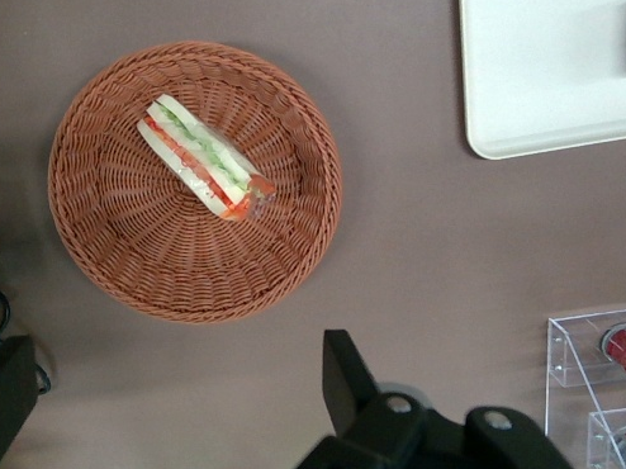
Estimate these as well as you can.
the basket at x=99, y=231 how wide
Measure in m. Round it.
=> About 0.29 metres.
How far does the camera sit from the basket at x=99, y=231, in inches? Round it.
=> Somewhere near 21 inches.
